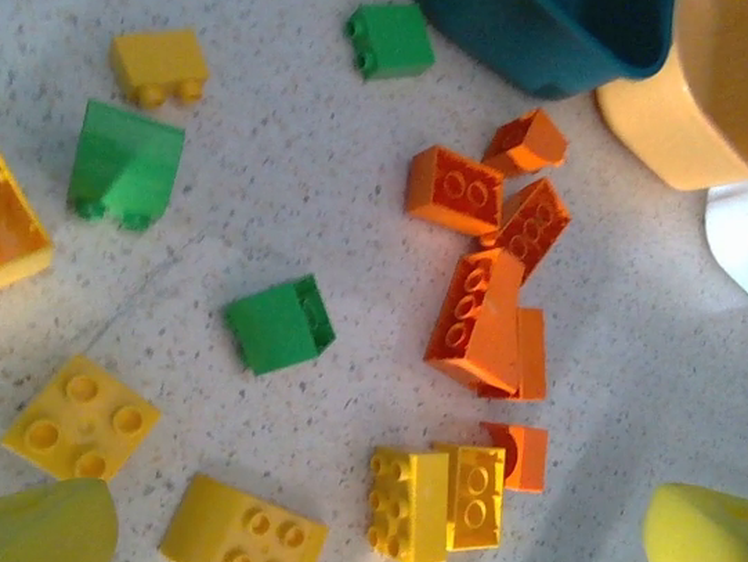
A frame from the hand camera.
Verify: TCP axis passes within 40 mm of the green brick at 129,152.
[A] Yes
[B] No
B
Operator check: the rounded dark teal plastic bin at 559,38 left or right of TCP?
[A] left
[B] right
B
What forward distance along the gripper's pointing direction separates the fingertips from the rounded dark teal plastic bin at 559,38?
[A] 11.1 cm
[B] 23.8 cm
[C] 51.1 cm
B
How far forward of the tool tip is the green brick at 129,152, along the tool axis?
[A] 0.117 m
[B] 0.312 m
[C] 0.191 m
A
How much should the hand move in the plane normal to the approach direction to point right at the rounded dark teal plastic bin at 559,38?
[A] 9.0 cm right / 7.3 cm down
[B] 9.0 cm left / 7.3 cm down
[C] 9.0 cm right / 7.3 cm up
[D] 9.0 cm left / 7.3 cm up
C
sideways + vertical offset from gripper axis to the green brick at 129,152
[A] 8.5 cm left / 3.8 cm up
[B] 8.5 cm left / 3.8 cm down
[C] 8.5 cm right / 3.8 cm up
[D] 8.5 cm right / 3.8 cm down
A
